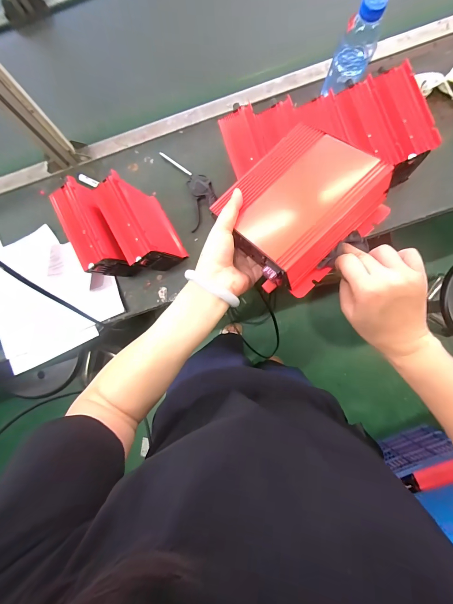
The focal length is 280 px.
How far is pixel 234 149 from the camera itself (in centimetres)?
52.1

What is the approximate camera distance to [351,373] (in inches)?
50.19

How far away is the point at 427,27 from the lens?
618 mm

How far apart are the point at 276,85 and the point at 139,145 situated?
349mm

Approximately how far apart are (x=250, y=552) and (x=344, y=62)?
0.759m

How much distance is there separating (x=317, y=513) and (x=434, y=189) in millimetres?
723

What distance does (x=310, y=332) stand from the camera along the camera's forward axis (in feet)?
4.260

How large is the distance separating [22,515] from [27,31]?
1.052 m

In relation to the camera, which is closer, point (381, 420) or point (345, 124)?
point (345, 124)

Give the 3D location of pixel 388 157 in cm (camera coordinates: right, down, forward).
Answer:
(29.1, -25.8, 49.6)

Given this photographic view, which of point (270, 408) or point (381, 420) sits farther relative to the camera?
point (381, 420)

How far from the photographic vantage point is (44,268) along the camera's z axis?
609 millimetres

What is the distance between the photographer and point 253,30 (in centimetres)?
89.9

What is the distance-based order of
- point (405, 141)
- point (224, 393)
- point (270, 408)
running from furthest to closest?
point (405, 141), point (224, 393), point (270, 408)

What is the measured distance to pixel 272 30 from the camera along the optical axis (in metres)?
0.910

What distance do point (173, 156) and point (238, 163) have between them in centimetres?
21.6

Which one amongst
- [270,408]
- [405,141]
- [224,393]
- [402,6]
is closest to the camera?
[270,408]

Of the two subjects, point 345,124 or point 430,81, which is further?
point 430,81

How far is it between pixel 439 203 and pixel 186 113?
0.623 m

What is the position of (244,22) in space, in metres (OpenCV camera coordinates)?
(0.056, -0.885, 0.879)

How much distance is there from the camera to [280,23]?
2.981 feet

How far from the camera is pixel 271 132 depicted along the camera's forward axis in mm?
513

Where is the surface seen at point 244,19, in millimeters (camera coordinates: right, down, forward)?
(56, -894, 877)
